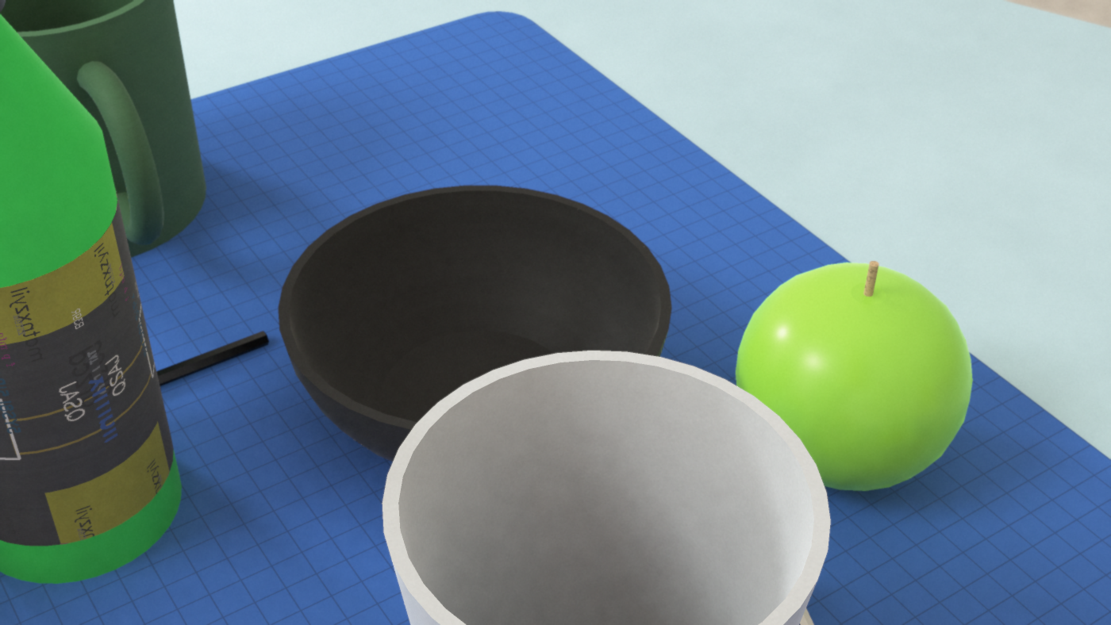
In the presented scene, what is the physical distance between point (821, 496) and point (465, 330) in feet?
0.66

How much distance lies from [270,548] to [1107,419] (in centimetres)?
25.0

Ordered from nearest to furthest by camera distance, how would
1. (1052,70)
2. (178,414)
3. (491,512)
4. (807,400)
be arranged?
(491,512), (807,400), (178,414), (1052,70)

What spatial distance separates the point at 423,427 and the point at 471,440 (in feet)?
0.05

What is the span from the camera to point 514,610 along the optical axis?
0.33m

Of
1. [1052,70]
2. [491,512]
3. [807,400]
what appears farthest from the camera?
[1052,70]

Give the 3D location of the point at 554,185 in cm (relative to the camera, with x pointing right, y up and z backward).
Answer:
(0.0, 4.6, -52.0)

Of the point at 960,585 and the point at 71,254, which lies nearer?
the point at 71,254

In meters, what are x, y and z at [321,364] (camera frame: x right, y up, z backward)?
(-0.067, -0.015, -0.413)

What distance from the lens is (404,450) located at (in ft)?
0.91

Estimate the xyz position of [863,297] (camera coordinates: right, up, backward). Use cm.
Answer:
(8.1, 0.4, -37.9)

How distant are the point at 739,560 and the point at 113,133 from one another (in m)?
0.23

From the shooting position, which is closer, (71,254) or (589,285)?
(71,254)

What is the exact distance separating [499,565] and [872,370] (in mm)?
114

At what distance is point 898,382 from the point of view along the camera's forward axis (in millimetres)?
368

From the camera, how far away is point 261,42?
1.968 ft

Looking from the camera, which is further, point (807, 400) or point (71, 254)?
point (807, 400)

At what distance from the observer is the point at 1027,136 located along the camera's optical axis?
0.55 m

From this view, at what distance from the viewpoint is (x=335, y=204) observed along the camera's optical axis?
509 millimetres

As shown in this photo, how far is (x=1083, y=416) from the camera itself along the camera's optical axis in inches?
17.03

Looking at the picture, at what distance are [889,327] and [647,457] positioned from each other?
9.6cm

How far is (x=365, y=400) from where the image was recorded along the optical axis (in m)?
0.42

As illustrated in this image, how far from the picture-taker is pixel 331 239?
0.42m
